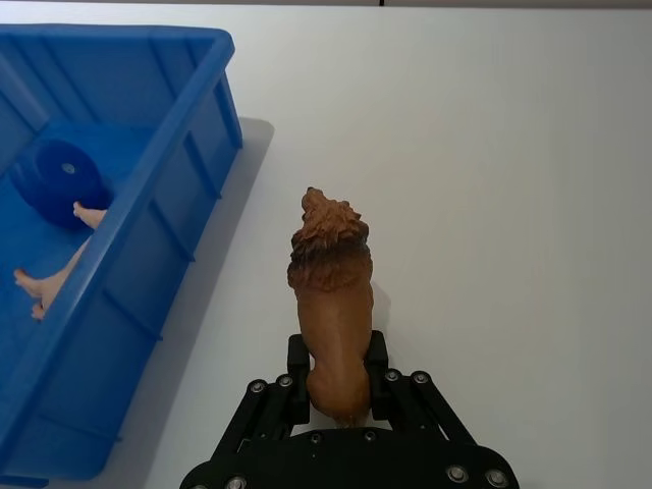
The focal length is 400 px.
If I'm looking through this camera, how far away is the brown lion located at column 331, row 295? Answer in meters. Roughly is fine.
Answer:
~0.16 meters.
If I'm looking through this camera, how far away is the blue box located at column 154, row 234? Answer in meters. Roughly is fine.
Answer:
~0.18 meters.
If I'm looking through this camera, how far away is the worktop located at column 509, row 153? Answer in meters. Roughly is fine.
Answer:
~0.26 meters.
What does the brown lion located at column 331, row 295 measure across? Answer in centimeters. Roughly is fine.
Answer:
~3 centimeters.
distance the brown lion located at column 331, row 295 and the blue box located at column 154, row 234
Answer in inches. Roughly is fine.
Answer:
~3 inches.
